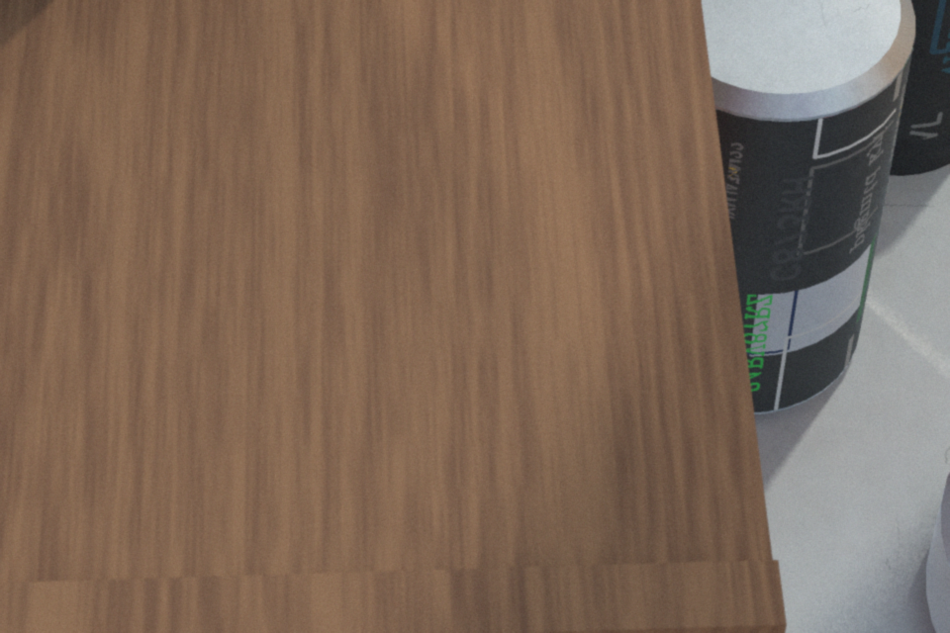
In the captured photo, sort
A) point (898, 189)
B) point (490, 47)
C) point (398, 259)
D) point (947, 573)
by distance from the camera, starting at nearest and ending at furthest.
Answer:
point (398, 259)
point (490, 47)
point (947, 573)
point (898, 189)

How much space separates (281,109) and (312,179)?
0.039 ft

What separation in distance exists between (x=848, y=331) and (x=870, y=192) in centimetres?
5.7

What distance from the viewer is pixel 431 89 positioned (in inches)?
13.43

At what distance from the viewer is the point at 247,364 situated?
0.315 m

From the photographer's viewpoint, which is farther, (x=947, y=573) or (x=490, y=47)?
(x=947, y=573)

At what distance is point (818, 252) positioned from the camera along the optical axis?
681 millimetres

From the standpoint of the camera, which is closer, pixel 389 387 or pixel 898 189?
pixel 389 387

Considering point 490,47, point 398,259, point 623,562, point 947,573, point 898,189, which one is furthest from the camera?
point 898,189

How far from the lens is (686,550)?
29.9 cm

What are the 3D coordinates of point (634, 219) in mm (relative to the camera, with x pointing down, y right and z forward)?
(-11, 19, 328)

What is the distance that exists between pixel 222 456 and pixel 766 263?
38.7cm

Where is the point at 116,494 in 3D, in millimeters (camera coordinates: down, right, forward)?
(19, -39, 303)

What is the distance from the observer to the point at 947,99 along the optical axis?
76.4 cm

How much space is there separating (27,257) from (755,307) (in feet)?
1.275

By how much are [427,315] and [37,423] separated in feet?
0.150

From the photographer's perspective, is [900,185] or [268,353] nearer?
[268,353]

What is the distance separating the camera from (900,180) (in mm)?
785

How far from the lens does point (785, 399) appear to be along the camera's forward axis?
0.726 metres

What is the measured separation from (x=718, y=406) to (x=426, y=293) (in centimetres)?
3.6

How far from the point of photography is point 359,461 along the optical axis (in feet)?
1.005

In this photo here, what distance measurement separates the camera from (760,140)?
0.646 meters

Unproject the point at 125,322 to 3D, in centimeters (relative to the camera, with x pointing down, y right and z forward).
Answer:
(0.1, -4.0, 31.8)
